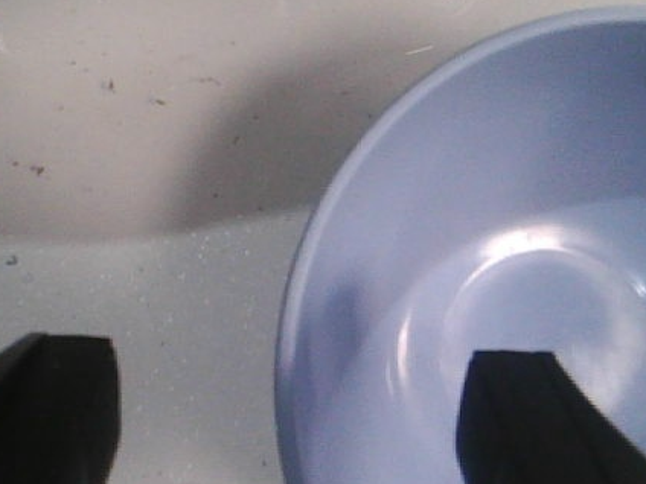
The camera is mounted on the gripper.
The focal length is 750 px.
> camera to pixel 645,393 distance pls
193 millimetres
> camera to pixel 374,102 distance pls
200 millimetres
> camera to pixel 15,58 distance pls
194 millimetres
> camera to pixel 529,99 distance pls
163 millimetres
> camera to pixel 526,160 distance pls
180 millimetres
